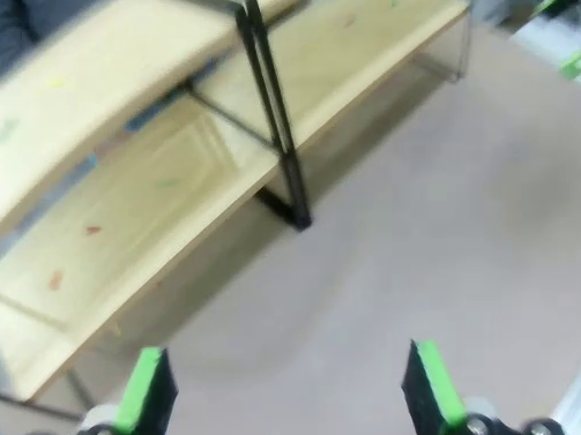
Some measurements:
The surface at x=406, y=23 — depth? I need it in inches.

I'd say 22.1 inches.

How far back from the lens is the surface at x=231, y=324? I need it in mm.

Around 548 millimeters.

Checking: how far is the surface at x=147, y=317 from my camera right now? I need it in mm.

Roughly 570 millimeters from the viewpoint.

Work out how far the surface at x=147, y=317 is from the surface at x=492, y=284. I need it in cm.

It's about 48.8 centimeters.

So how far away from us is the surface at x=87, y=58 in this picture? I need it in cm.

Its depth is about 33.7 centimeters.

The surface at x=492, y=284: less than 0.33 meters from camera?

no

